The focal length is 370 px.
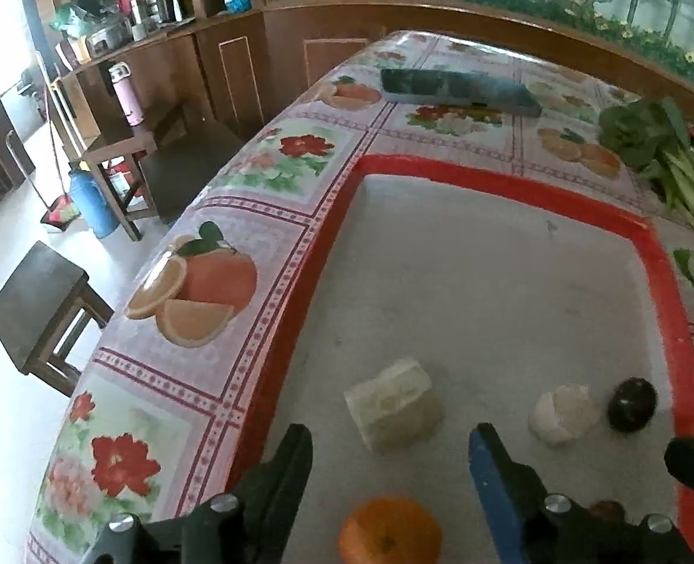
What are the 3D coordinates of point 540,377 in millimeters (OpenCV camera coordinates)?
(91, 43, 150)

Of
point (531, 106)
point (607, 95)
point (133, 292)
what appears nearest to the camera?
point (133, 292)

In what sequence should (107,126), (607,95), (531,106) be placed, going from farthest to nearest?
(107,126) → (607,95) → (531,106)

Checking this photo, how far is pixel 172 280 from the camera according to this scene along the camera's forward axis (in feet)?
0.633

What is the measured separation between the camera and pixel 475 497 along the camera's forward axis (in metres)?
0.121

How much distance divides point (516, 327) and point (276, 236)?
14.2 cm

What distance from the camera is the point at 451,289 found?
0.184 m

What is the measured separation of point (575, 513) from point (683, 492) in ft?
0.381

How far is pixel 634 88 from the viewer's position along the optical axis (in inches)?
30.44

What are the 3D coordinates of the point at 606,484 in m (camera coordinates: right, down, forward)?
(0.116, 0.088, 0.114)

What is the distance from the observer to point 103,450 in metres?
0.137

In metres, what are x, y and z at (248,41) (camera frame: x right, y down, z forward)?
(-0.362, -0.843, 1.041)

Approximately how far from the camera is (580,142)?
28.5cm

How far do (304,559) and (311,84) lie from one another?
135.2cm

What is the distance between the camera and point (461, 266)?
7.58 inches

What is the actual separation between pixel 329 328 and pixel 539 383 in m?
0.104

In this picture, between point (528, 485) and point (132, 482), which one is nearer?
point (528, 485)

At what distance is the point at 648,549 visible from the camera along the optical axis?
0.131 ft

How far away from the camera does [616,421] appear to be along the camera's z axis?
124mm

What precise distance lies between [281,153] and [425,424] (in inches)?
8.53

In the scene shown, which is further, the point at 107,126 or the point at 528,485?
the point at 107,126

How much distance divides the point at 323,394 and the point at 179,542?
9.7cm

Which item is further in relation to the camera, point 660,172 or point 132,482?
point 660,172
